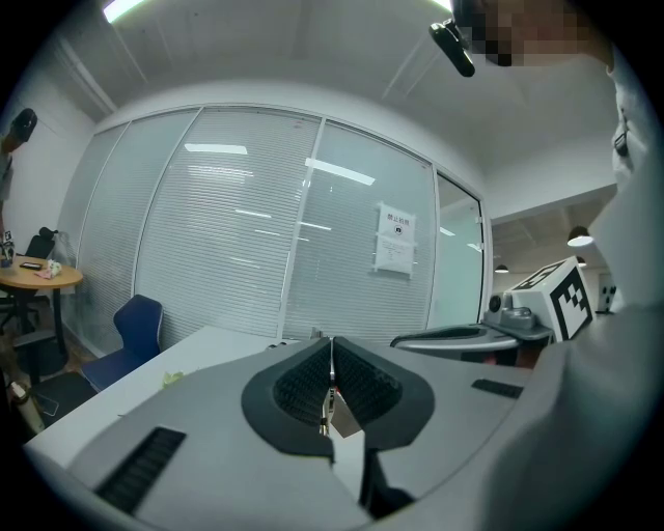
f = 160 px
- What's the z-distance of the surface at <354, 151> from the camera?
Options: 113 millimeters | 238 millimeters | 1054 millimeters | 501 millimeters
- 1054 millimeters
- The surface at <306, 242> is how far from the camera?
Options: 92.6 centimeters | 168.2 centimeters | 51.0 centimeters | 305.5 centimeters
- 92.6 centimeters
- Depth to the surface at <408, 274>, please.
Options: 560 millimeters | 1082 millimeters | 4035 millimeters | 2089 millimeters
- 1082 millimeters
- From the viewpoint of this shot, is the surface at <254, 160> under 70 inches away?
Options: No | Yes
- Yes
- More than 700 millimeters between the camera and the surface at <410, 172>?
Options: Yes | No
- Yes
